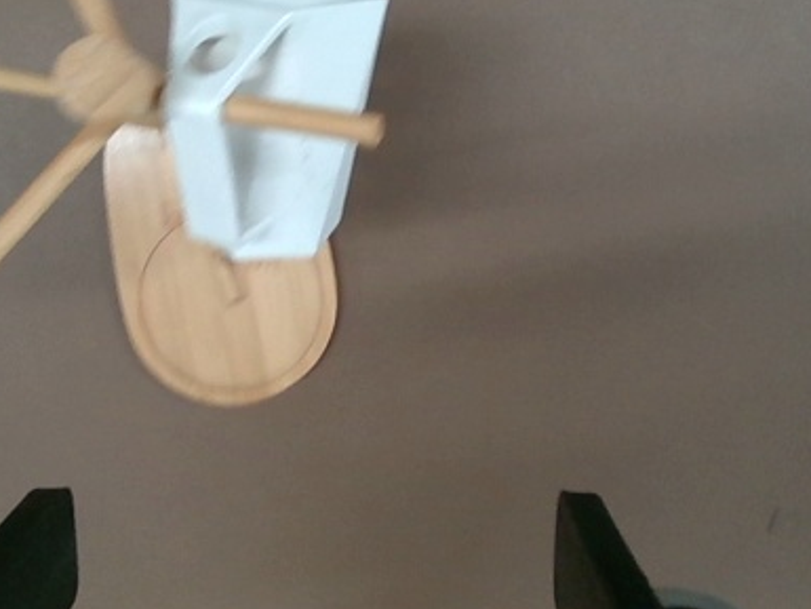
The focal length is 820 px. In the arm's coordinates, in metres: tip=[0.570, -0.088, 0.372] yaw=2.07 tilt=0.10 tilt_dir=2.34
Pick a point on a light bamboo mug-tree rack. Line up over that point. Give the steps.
Light bamboo mug-tree rack: pixel (226, 329)
Going straight down, the gripper lands at: (298, 294)
Gap right in the picture ≈ -0.048 m
Gap up in the picture ≈ -0.022 m
Picture right, in the arm's axes = (cos(yaw), sin(yaw)) = (cos(2.07), sin(2.07)) = (-0.479, 0.878)
Picture up, in the arm's axes = (-sin(yaw), cos(yaw)) = (-0.878, -0.479)
Move = gap right × picture right + gap up × picture up = -0.048 × (-0.479, 0.878) + (-0.022) × (-0.878, -0.479) = (0.042, -0.032) m
Goal = tip + move = (0.570, -0.088) + (0.042, -0.032) = (0.612, -0.120) m
Length of the move = √(0.042² + (-0.032)²) = 0.053 m
Already lined up (within 0.02 m)? 0.053 ≥ 0.02, so no
